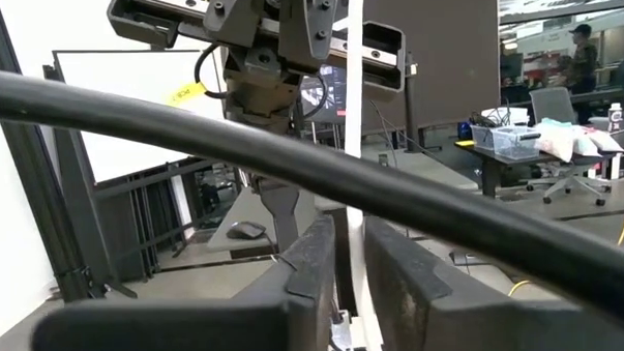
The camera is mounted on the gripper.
The depth at pixel (26, 30) is 227 centimeters.
The range from the camera to pixel (541, 113) is 273 centimeters.
Relative to the camera, pixel (241, 60) sits at a depth of 21 centimeters.
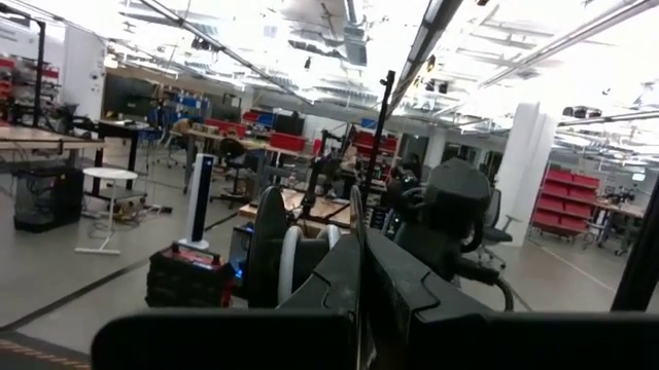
The depth at pixel (594, 26) is 310 centimeters.
The range from the camera to pixel (246, 62) is 540 centimeters.
Relative to the camera, pixel (191, 69) sits at a depth of 539 centimeters.
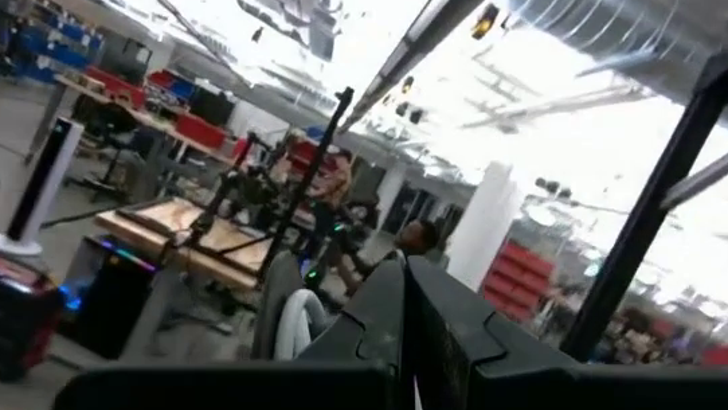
The depth at pixel (327, 79) is 529 centimeters.
The range from the camera to pixel (387, 176) is 527 centimeters.
Relative to the camera, pixel (59, 237) sits at a depth of 334 centimeters.
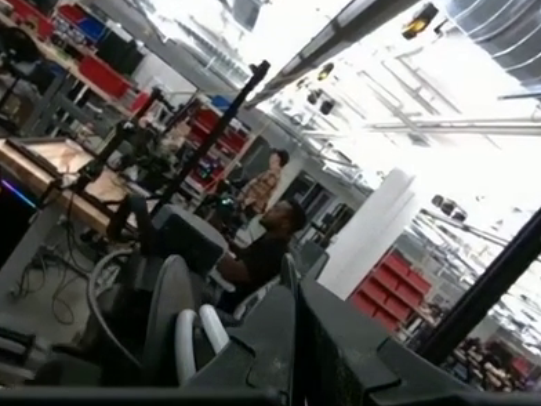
The depth at pixel (225, 286) is 256 centimeters.
The range from the camera to pixel (21, 169) is 199 centimeters.
Relative to the camera, pixel (518, 87) sits at a depth of 300 centimeters.
